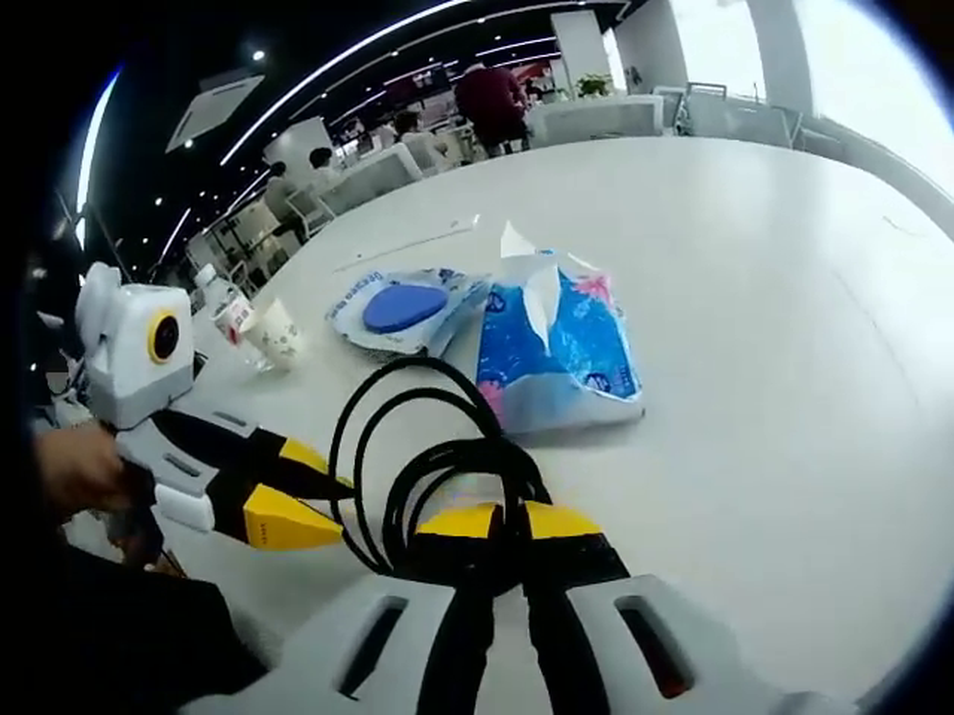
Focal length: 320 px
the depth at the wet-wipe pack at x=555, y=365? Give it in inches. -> 6.9 inches
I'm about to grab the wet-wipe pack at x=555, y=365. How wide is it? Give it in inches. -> 4.2 inches
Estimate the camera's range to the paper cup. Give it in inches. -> 11.8 inches
